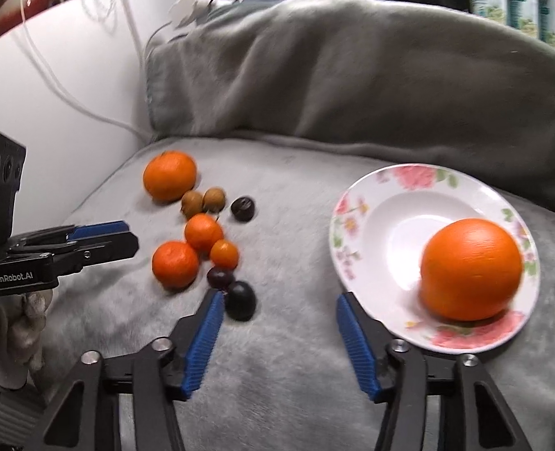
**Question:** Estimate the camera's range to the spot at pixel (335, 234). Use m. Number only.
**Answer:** 0.178

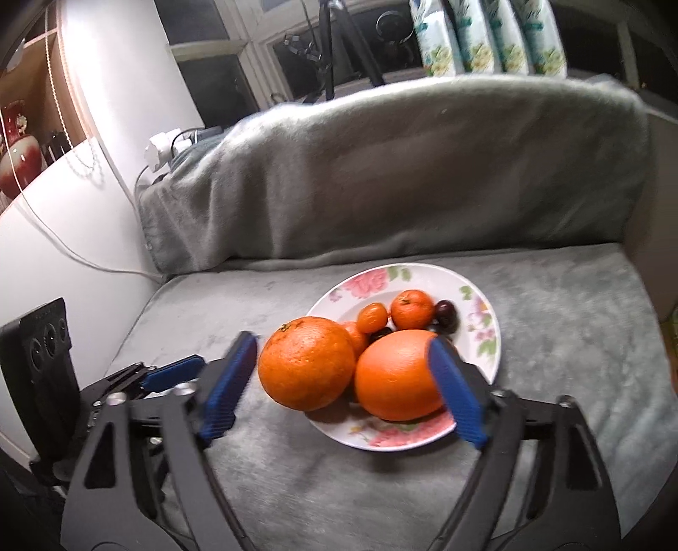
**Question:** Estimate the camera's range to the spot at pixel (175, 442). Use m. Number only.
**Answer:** 0.048

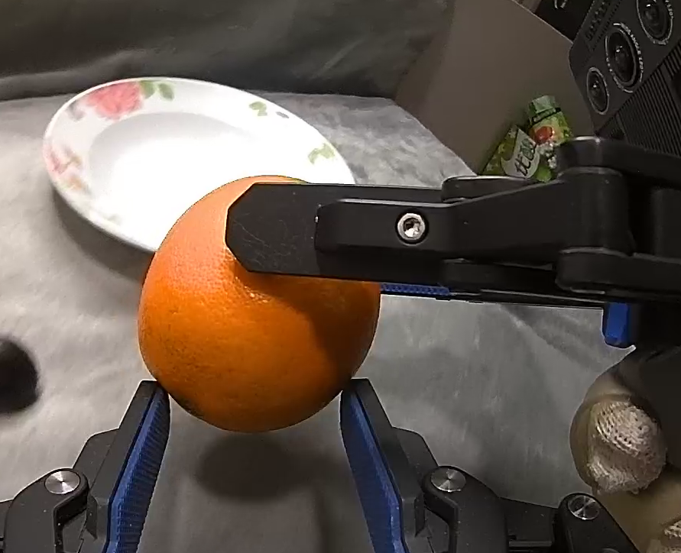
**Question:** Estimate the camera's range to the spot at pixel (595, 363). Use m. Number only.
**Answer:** 0.323

